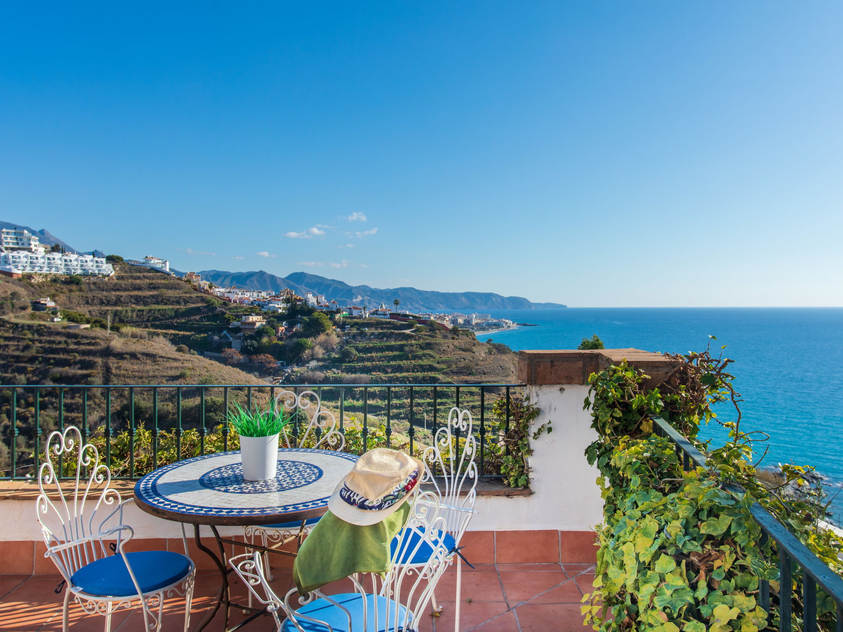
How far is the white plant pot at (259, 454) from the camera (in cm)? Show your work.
Edge pixels: (259, 437), (259, 480)
True span ≈ 18.3 cm
Span in the image = 480 − 437 = 43 px
Focal length ≈ 450 px
Depth = focal length × true span / span in the image = 450 × 18.3 / 43 = 191.5 cm
